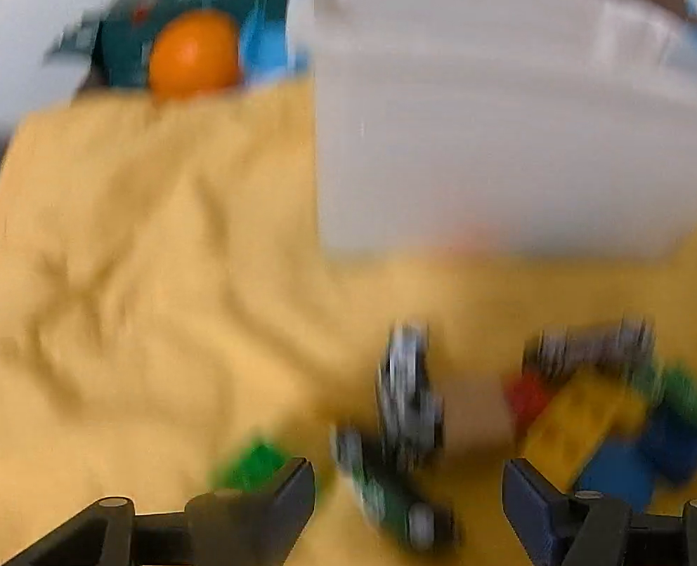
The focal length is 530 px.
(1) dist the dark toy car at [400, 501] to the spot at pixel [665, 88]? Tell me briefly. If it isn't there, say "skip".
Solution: I'd say 20.8 centimeters.
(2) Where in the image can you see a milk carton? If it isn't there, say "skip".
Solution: skip
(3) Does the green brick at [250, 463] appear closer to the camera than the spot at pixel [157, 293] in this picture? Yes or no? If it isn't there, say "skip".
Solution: yes
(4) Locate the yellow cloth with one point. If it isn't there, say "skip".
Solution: [141, 288]
